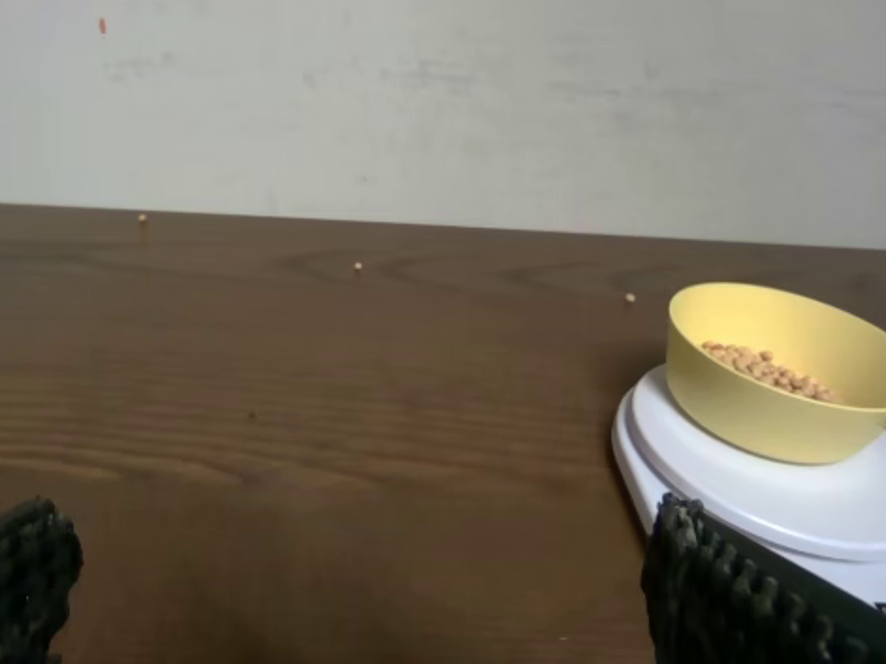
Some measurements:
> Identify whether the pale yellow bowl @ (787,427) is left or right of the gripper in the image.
Right
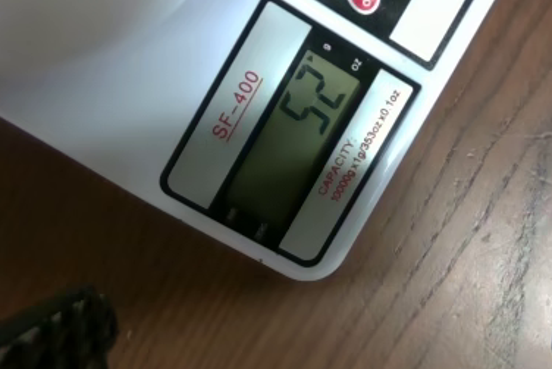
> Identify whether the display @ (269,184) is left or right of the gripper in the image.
Left
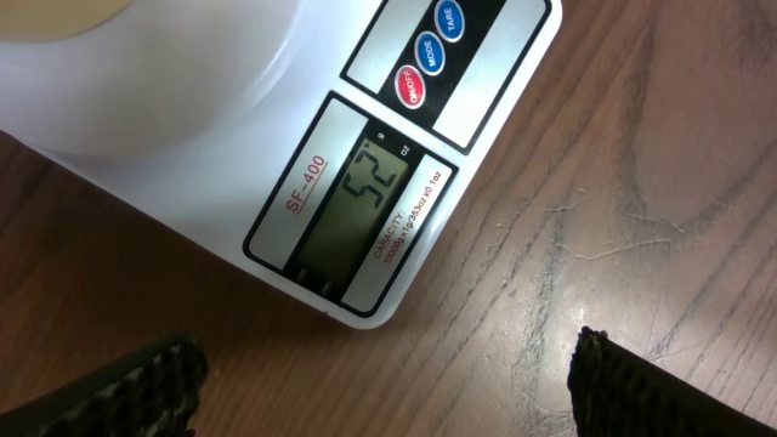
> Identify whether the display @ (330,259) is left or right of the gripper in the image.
Left
